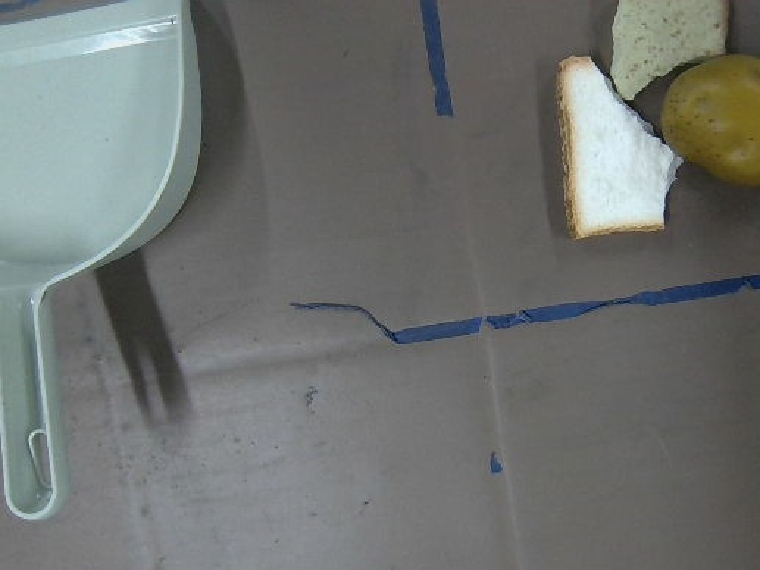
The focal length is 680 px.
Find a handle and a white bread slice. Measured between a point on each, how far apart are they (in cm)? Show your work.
Handle: pixel (31, 404), depth ≈ 38.6 cm
White bread slice: pixel (619, 168), depth ≈ 42.3 cm
Difference in the image plane ≈ 36.9 cm
Depth difference = 42.3 - 38.6 = 3.7 cm
Distance = √(difference in the image plane² + depth difference²) = √(36.9² + 3.7²) = 37.1 cm
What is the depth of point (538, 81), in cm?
43.0
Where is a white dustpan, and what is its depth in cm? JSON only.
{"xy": [99, 84], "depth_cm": 42.8}
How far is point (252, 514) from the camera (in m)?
0.468
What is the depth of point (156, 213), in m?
0.402
